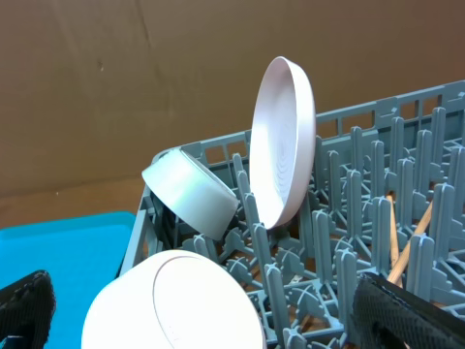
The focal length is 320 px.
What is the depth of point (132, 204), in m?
0.560
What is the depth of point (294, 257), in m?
0.318
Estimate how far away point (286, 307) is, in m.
0.240
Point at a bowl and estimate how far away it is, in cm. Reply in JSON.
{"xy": [176, 305], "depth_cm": 18.1}
